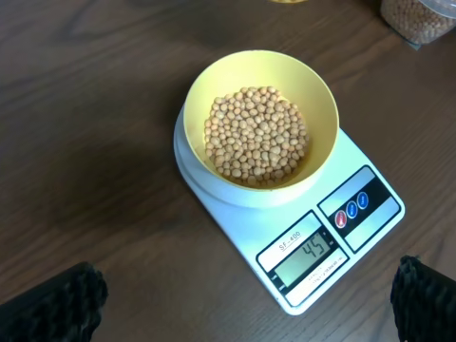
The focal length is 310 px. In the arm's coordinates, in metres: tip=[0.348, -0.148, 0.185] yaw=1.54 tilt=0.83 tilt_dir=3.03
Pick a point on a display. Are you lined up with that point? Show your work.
Display: pixel (314, 248)
Going straight down, the gripper lands at: (229, 286)
Gap right in the picture ≈ 0.073 m
Gap up in the picture ≈ 0.031 m
Picture right, in the arm's axes = (cos(yaw), sin(yaw)) = (cos(1.54), sin(1.54)) = (0.031, 1.000)
Picture up, in the arm's axes = (-sin(yaw), cos(yaw)) = (-1.000, 0.031)
Move = gap right · picture right + gap up · picture up = 0.073 · (0.031, 1.000) + 0.031 · (-1.000, 0.031) = (-0.029, 0.074) m
Target = tip + move = (0.348, -0.148) + (-0.029, 0.074) = (0.319, -0.074) m
Length of the move = √((-0.029)² + 0.074²) = 0.079 m
Lined up (within 0.02 m)? 0.079 ≥ 0.02, so no
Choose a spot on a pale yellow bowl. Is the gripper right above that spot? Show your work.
Pale yellow bowl: pixel (249, 67)
Going straight down, the gripper lands at: (229, 286)
Gap right in the picture ≈ 0.010 m
Gap up in the picture ≈ 0.175 m
Picture right, in the arm's axes = (cos(yaw), sin(yaw)) = (cos(1.54), sin(1.54)) = (0.031, 1.000)
Picture up, in the arm's axes = (-sin(yaw), cos(yaw)) = (-1.000, 0.031)
Move = gap right · picture right + gap up · picture up = 0.010 · (0.031, 1.000) + 0.175 · (-1.000, 0.031) = (-0.175, 0.015) m
Target = tip + move = (0.348, -0.148) + (-0.175, 0.015) = (0.173, -0.133) m
Length of the move = √((-0.175)² + 0.015²) = 0.176 m
Lined up (within 0.02 m)? 0.176 ≥ 0.02, so no
